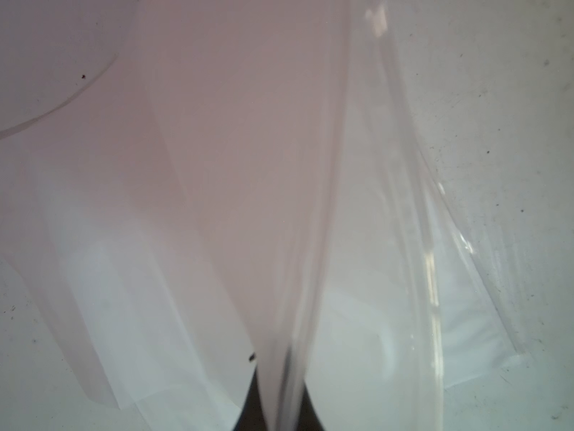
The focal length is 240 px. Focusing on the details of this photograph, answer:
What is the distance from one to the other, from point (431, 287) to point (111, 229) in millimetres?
262

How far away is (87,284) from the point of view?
0.696ft

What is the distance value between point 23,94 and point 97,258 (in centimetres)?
13.8

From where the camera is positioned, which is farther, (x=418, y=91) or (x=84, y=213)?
(x=84, y=213)

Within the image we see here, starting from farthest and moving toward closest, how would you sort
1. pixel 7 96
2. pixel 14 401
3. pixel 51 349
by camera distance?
1. pixel 14 401
2. pixel 51 349
3. pixel 7 96

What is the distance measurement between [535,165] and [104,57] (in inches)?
12.42

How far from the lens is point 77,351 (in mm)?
233

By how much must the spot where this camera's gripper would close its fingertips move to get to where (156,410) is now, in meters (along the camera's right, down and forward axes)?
(-0.127, 0.134, 0.141)

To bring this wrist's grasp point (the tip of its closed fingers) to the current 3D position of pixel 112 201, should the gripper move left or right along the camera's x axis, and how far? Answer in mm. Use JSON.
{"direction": "left", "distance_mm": 141}

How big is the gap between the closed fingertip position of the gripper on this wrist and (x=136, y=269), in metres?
0.165

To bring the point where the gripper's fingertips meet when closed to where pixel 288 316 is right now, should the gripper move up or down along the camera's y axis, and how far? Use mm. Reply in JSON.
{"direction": "down", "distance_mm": 30}

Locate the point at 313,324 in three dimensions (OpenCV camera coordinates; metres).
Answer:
(0.022, 0.085, 0.203)

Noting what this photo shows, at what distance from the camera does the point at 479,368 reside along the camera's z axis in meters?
0.203

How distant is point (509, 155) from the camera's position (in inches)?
6.64

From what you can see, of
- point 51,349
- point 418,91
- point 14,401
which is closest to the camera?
point 418,91

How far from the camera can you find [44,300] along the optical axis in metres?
0.223

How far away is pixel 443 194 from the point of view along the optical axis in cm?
17.6

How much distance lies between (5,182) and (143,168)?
0.450 feet

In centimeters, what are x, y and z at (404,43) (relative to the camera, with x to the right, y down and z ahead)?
(7.5, -10.4, 15.8)

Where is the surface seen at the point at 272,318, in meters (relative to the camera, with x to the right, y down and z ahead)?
(-0.013, 0.082, 0.206)

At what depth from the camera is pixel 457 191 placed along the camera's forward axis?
176 mm

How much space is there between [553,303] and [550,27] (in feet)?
0.572

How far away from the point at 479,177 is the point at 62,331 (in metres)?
0.385

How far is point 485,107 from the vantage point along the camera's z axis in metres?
0.163

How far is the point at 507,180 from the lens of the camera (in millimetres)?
172

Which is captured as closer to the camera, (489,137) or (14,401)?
(489,137)

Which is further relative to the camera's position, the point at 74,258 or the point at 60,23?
the point at 74,258
